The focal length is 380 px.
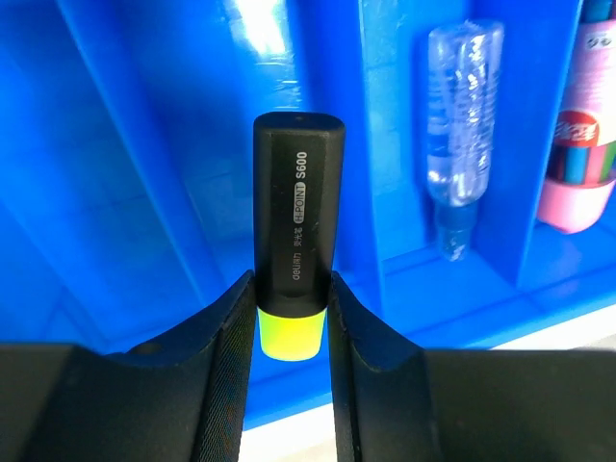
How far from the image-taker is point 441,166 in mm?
203

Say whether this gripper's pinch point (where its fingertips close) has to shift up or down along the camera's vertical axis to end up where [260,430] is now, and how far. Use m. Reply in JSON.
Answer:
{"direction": "down", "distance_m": 0.089}

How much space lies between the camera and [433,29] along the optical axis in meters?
0.181

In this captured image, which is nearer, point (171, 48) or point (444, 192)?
point (171, 48)

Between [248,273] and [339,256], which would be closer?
[248,273]

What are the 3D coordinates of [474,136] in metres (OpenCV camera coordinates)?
(0.084, -0.051, 0.190)

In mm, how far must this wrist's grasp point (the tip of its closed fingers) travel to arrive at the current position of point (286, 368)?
73

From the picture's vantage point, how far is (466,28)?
0.559ft

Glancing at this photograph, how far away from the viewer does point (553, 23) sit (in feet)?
0.477

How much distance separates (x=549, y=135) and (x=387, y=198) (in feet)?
0.295

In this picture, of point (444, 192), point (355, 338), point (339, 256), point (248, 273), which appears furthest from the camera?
point (339, 256)

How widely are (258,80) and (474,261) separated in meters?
0.166

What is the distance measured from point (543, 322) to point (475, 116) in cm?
11.3

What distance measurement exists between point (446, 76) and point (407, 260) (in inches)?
4.60

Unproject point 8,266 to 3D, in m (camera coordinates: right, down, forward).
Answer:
(-0.138, 0.013, 0.171)

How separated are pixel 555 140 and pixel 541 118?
0.160ft

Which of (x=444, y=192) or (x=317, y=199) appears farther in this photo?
(x=444, y=192)

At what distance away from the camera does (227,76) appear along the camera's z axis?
0.171 m

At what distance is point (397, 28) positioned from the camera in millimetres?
177

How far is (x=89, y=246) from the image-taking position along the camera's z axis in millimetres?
200

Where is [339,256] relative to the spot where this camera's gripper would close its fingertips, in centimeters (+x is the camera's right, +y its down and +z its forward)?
(2.6, -0.4, 8.9)

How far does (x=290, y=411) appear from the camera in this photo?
0.185 m

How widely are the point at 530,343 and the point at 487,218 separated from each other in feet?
0.242

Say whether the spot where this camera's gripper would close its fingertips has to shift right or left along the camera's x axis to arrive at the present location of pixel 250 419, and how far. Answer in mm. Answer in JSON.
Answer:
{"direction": "left", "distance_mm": 22}

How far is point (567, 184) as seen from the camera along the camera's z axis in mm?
212

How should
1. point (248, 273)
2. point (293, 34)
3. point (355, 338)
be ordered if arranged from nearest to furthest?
point (355, 338) → point (248, 273) → point (293, 34)

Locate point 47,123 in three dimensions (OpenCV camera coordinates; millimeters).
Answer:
(-114, -50, 163)
